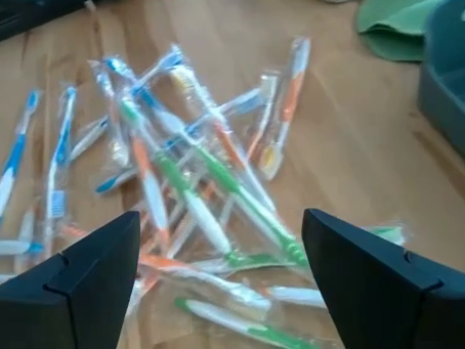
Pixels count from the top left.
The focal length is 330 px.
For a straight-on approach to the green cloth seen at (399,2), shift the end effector 0.199 metres to the right and 0.094 metres up.
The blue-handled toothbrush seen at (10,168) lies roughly 0.345 metres from the fingertips.
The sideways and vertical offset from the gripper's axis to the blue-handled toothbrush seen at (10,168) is 0.221 metres to the left and 0.079 metres down.
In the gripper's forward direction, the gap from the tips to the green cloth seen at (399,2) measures 0.281 metres.
